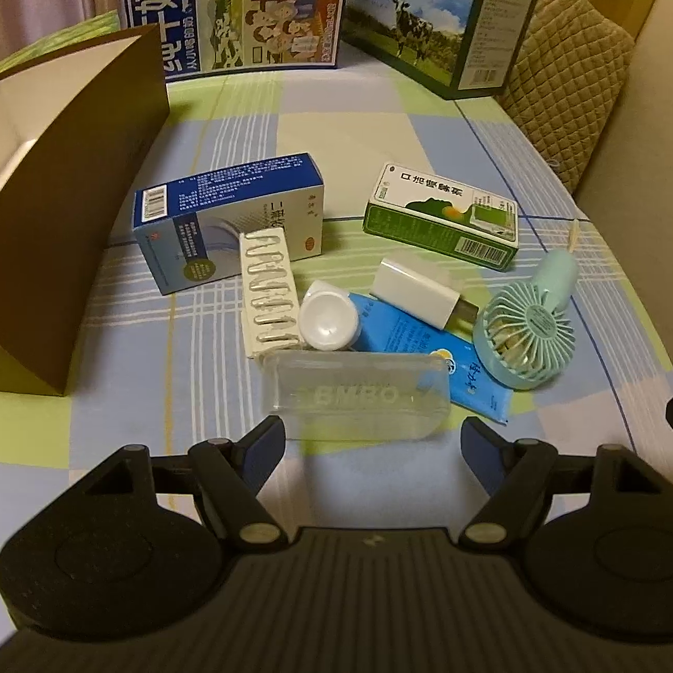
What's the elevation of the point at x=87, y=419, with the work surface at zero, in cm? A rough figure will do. Its height is 0 centimeters.
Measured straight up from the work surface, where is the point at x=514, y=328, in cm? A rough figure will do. It's 4 centimeters up.
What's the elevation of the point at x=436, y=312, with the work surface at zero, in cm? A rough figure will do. Its height is 3 centimeters.
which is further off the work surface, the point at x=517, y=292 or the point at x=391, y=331 The point at x=517, y=292 is higher.
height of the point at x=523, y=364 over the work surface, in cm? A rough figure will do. Its height is 3 centimeters.
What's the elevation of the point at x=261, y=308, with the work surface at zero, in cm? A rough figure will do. It's 4 centimeters up.
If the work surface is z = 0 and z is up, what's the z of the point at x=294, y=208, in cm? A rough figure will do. Its height is 5 centimeters.
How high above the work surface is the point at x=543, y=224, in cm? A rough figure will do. It's 0 centimeters up.
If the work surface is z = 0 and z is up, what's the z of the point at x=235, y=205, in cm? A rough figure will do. It's 6 centimeters up.
